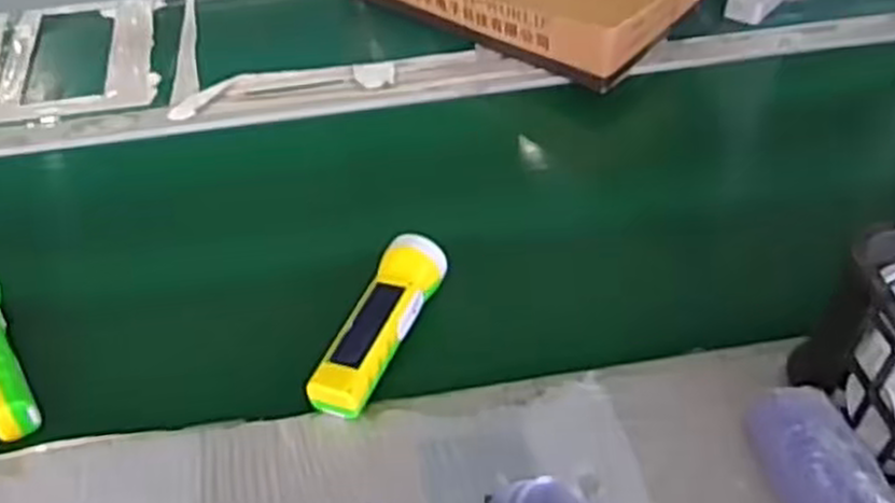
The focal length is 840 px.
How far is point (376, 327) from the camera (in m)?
0.649
